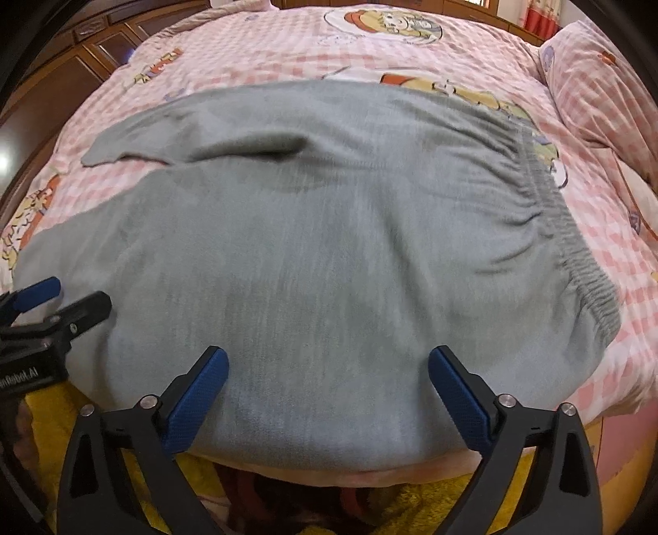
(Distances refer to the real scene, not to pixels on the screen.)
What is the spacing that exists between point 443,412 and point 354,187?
13.2cm

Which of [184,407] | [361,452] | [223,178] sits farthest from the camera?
[223,178]

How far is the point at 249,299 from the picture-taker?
0.396 ft

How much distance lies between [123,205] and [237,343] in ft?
0.511

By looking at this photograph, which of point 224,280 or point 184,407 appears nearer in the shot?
point 184,407

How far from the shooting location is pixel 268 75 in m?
0.283

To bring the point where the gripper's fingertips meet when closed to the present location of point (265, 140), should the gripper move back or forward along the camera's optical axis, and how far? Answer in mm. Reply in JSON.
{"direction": "forward", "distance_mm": 32}

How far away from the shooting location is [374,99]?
0.224m

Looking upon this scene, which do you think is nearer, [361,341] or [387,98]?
[361,341]

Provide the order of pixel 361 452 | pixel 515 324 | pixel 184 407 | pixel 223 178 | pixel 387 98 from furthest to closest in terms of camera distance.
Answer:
pixel 387 98 > pixel 223 178 > pixel 515 324 > pixel 361 452 > pixel 184 407

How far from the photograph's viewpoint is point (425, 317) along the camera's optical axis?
0.374ft

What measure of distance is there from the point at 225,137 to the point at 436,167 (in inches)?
6.73

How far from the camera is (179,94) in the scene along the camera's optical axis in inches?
11.79

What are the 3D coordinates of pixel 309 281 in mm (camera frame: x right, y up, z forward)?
(-10, -3, 123)

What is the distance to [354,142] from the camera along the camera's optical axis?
176mm

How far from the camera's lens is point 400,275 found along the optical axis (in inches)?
4.69

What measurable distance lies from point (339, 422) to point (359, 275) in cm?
6.9

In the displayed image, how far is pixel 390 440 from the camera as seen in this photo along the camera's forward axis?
95mm

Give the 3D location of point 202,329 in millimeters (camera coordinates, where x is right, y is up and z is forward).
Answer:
(-67, -28, 119)

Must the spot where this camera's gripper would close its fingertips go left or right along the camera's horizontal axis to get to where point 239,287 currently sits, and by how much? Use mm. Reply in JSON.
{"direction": "left", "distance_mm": 47}

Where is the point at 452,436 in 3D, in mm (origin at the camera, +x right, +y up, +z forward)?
(59, -76, 92)

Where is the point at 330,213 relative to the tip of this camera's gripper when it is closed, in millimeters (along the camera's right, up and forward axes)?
(0, 71, 6)

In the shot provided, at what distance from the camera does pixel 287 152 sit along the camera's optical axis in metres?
0.163

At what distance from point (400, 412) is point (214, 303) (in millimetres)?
107

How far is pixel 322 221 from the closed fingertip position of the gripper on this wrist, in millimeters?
67

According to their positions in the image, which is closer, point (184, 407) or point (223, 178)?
point (184, 407)

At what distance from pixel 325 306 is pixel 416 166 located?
0.122m
